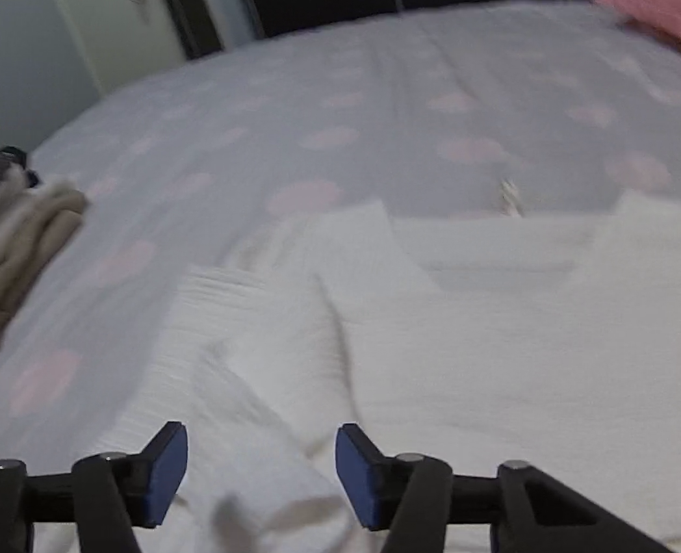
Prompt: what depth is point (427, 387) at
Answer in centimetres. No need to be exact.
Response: 24 centimetres

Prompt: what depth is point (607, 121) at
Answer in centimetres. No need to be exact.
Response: 47 centimetres

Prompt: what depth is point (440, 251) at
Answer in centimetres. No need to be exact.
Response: 32 centimetres

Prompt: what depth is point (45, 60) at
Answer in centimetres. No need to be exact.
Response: 162 centimetres

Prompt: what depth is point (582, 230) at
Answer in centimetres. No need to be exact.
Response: 31 centimetres

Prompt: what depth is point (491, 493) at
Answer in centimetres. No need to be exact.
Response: 8 centimetres

